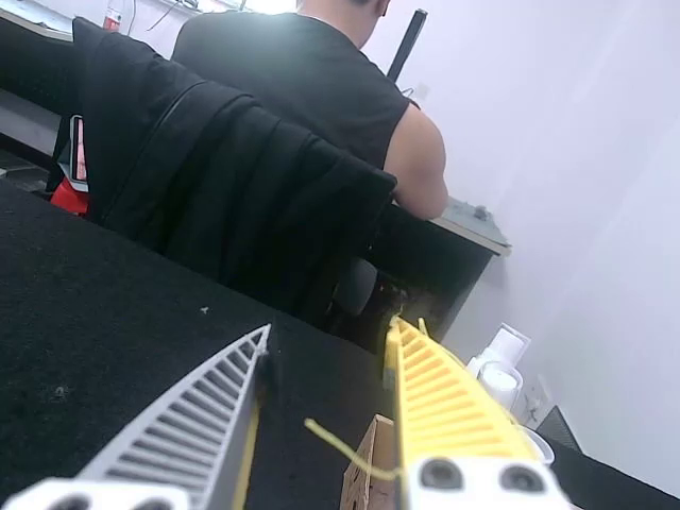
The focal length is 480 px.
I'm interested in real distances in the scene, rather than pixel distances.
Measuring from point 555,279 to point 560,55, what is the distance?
738 millimetres

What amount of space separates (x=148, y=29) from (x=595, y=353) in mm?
1893

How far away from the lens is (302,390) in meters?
0.379

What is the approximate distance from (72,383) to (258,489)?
0.420 feet

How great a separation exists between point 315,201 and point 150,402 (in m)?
0.297

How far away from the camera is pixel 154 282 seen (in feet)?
1.390

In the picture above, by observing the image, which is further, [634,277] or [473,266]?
[473,266]

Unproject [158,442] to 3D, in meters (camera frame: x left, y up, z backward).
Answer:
(0.031, -0.036, -0.089)

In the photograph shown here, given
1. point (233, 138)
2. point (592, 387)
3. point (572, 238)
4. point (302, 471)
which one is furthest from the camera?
point (572, 238)

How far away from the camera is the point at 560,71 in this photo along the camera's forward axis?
63.21 inches

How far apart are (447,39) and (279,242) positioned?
55.12 inches

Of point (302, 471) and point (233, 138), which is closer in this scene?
point (302, 471)

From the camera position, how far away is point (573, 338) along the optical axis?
142.3 centimetres

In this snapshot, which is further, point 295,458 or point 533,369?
point 533,369

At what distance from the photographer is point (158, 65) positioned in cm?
51.8

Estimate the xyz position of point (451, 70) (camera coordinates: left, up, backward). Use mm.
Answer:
(-434, 620, -1685)

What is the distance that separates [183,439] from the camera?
9.1cm

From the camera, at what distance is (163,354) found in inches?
13.71

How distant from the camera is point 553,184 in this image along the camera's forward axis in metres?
1.623

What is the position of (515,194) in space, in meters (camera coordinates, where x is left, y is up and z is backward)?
(-0.660, 0.188, -1.687)

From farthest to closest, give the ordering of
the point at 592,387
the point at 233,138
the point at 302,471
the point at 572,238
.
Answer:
the point at 572,238, the point at 592,387, the point at 233,138, the point at 302,471

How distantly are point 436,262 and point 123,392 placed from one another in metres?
1.453

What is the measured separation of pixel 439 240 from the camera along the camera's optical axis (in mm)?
1641
